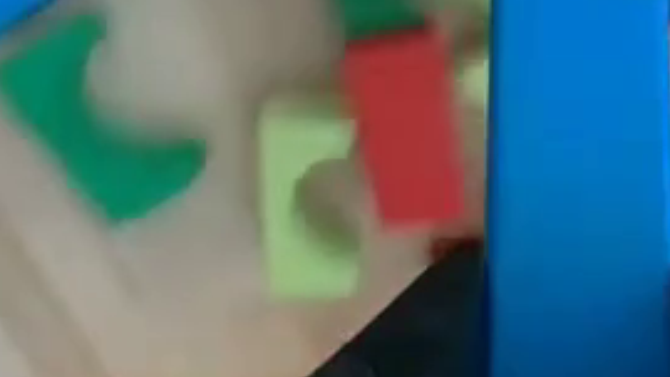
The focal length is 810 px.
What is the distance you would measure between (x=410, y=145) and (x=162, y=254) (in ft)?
0.35

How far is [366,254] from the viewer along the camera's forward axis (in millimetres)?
299

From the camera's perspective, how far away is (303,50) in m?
0.27

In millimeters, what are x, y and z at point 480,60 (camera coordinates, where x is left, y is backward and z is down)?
(-44, -241, -39)

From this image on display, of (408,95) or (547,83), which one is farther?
(408,95)

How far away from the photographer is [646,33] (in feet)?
0.32

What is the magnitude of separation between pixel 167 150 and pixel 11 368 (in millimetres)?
114

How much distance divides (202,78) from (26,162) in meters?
0.07

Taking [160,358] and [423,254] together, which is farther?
[160,358]

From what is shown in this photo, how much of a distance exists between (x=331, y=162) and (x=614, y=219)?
19.3 centimetres

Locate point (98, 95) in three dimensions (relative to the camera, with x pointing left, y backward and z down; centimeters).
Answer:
(7.5, -28.4, -3.1)

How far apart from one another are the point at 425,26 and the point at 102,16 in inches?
3.93

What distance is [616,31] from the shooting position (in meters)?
0.10

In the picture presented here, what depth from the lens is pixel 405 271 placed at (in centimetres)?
30.1

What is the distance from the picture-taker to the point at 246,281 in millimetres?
308

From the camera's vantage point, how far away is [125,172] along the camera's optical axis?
0.27 meters

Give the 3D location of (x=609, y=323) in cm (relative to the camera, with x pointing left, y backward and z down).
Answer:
(-3.2, -9.2, 1.6)

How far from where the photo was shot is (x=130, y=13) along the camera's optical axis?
271 millimetres

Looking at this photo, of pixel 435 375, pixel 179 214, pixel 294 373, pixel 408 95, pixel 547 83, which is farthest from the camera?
pixel 294 373

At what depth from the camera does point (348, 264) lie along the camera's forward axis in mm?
270

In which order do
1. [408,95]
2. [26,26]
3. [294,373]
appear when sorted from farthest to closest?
[294,373]
[26,26]
[408,95]
